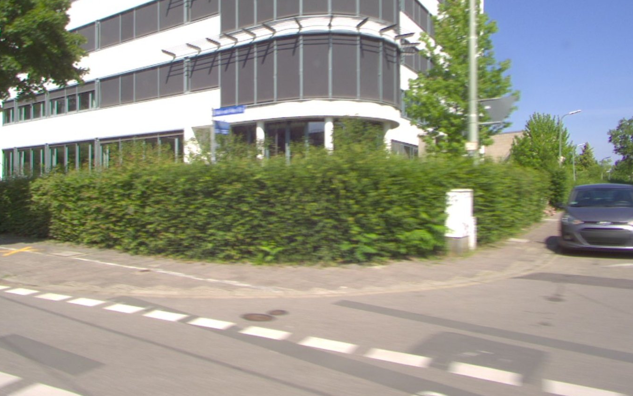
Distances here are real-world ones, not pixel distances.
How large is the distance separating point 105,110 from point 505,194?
19458mm

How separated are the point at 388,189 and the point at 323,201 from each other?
1.53 meters

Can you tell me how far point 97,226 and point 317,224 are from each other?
17.6 feet

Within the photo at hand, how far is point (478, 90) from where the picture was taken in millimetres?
17117

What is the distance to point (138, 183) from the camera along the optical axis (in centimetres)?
975

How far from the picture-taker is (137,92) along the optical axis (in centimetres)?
2213

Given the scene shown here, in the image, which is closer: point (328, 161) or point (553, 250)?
point (328, 161)

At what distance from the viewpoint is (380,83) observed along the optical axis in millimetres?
19417

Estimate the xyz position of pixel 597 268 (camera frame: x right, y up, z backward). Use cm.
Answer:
(513, -123, -904)

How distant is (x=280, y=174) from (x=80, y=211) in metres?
5.54

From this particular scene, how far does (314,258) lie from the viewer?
29.7 feet

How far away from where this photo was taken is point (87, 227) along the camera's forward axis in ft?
35.3

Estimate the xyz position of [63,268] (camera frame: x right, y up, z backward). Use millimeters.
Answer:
(-4756, -1268, -8275)

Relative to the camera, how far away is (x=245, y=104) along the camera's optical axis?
18664 mm

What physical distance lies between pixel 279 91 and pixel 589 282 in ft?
42.3

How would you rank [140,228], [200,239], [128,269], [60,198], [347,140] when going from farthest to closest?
[347,140]
[60,198]
[140,228]
[200,239]
[128,269]

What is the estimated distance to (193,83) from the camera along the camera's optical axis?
20030 millimetres

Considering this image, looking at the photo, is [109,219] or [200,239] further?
[109,219]

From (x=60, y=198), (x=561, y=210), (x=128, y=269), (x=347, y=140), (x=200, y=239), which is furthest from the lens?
(x=347, y=140)

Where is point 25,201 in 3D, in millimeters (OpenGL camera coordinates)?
(-8267, -101, -12390)

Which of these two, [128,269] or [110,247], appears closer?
[128,269]

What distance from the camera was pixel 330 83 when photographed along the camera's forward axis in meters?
17.9

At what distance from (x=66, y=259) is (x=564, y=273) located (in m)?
9.50
